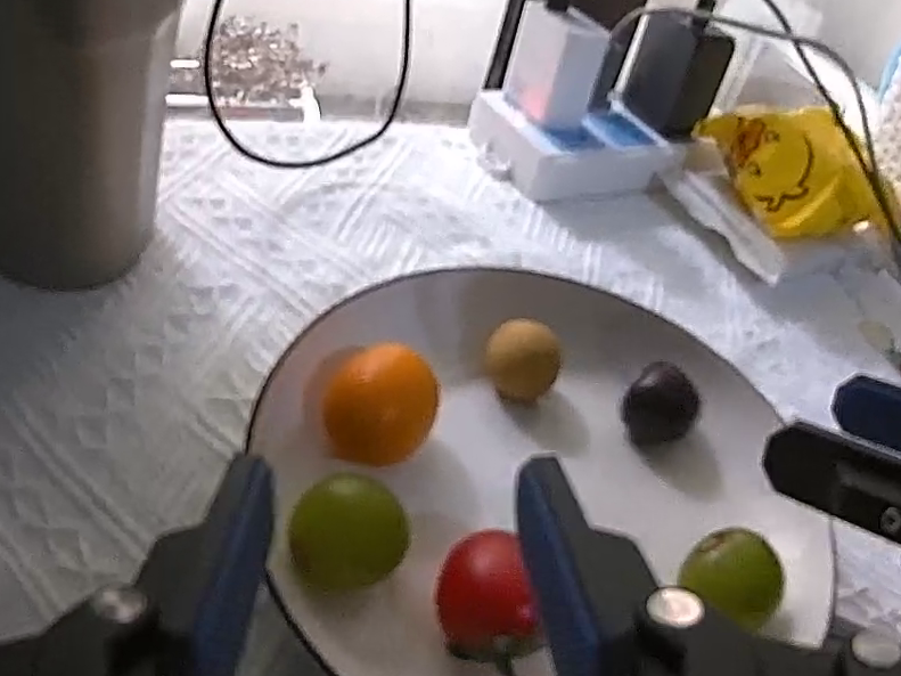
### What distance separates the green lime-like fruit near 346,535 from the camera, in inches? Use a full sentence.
In camera coordinates, the green lime-like fruit near 346,535 has a depth of 6.2 in.

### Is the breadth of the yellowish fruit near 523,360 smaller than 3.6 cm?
yep

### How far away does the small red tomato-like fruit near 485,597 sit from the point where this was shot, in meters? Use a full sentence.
The distance from the camera to the small red tomato-like fruit near 485,597 is 0.147 m.

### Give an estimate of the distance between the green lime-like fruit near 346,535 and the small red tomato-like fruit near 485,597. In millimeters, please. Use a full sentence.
Going straight from the green lime-like fruit near 346,535 to the small red tomato-like fruit near 485,597 covers 36 mm.

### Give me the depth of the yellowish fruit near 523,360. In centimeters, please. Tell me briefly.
The yellowish fruit near 523,360 sits 22.2 cm from the camera.

